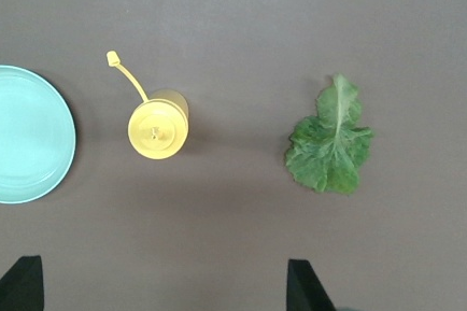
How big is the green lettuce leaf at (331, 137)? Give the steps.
Real size ≈ 15.7 cm
Opposite edges: (314, 189), (350, 84)
Size in pixels = √((350 - 314)² + (189 - 84)²) = 111 px
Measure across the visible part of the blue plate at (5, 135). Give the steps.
Real size ≈ 19.6 cm
Opposite edges: (6, 66), (6, 202)
Size in pixels = 202 - 66 = 136 px
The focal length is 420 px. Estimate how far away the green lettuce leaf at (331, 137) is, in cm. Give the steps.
Depth = focal length · real size / size in pixels = 420 · 15.7 / 111 = 59.4 cm
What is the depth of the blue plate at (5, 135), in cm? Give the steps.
Depth = focal length · real size / size in pixels = 420 · 19.6 / 136 = 60.5 cm
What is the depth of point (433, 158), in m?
0.599
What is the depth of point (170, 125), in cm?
43.4
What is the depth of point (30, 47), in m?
0.587
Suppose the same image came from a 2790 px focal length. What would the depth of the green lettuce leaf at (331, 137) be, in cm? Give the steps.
Depth = focal length · real size / size in pixels = 2790 · 15.7 / 111 = 394.6 cm
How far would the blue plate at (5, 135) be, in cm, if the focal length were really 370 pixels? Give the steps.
Depth = focal length · real size / size in pixels = 370 · 19.6 / 136 = 53.3 cm
